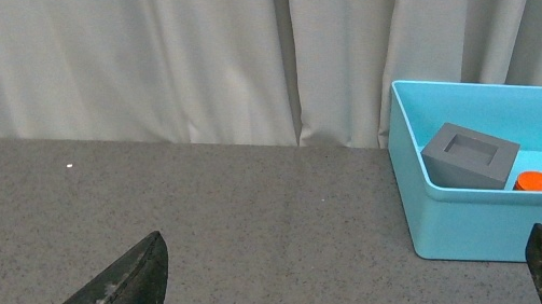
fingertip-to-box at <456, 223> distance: 35 cm.
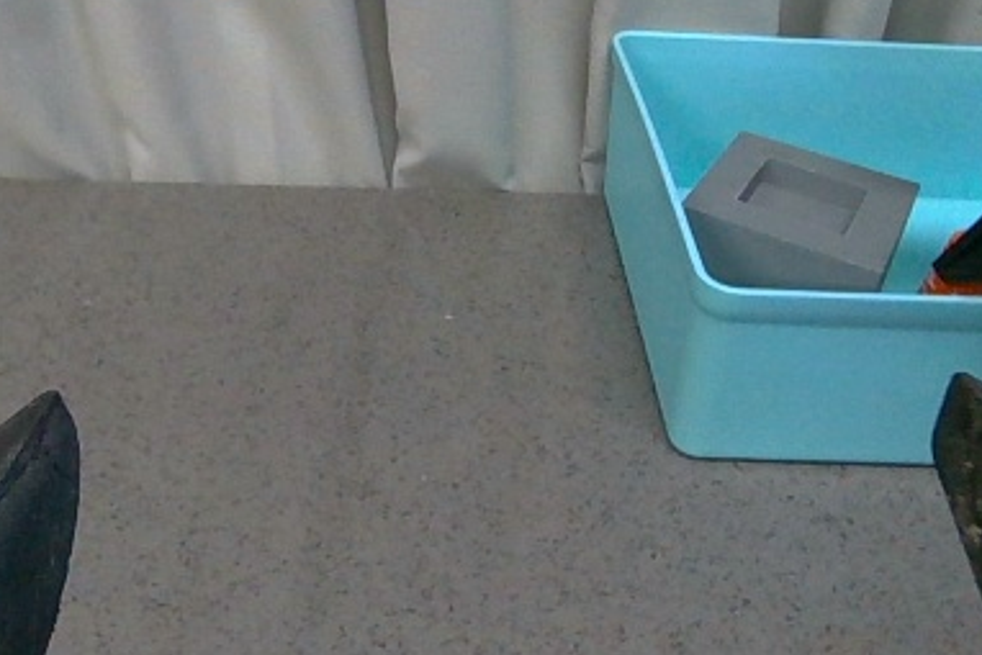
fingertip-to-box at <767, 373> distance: 35 cm.
